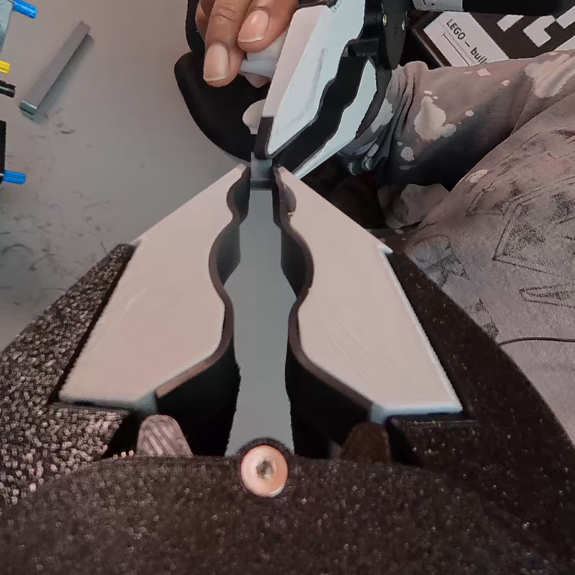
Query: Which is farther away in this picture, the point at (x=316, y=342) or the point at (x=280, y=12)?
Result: The point at (x=280, y=12).
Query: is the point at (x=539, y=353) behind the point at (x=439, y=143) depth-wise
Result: No.
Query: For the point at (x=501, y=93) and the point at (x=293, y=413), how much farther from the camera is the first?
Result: 4.4 inches.
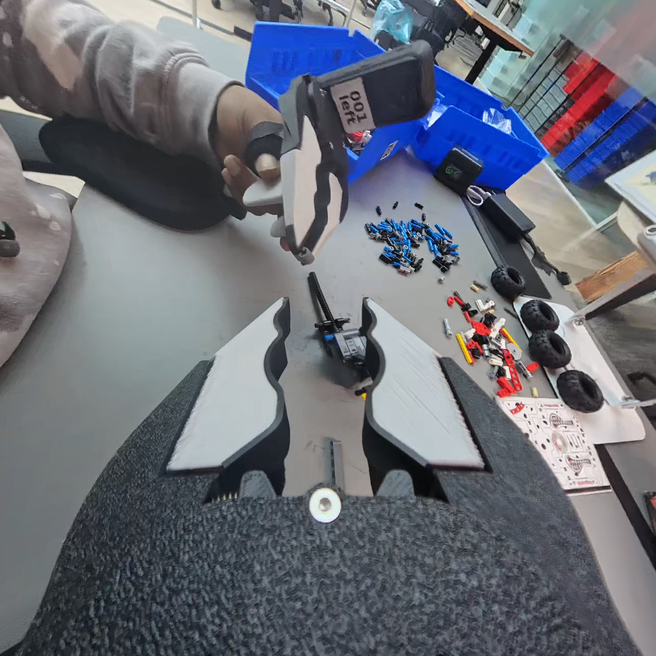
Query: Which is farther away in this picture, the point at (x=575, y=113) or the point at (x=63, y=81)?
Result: The point at (x=575, y=113).
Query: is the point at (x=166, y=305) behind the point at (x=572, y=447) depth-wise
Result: No.
